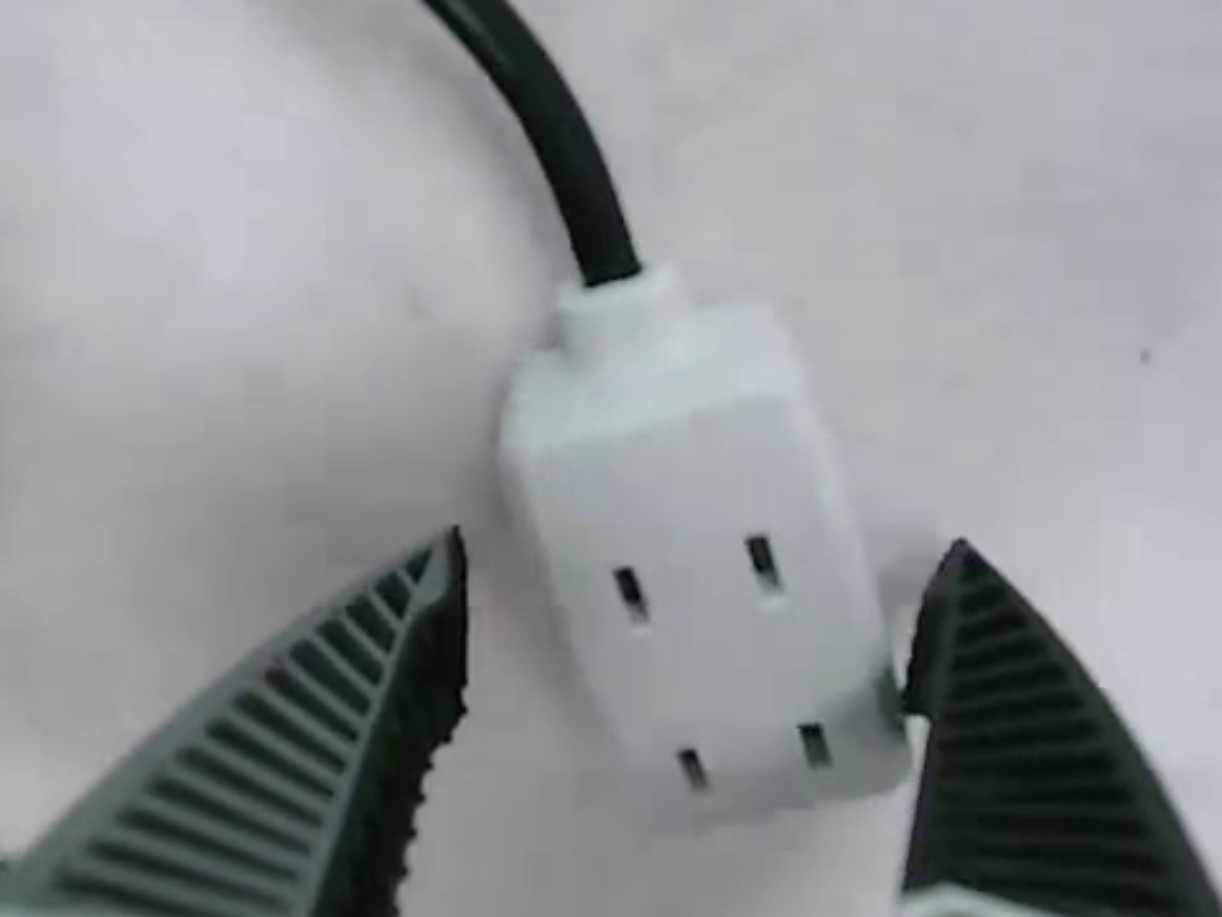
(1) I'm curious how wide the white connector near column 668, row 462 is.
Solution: 3.0 centimetres
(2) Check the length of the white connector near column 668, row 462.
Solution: 5.8 centimetres
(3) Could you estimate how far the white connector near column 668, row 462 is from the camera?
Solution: 10.9 centimetres
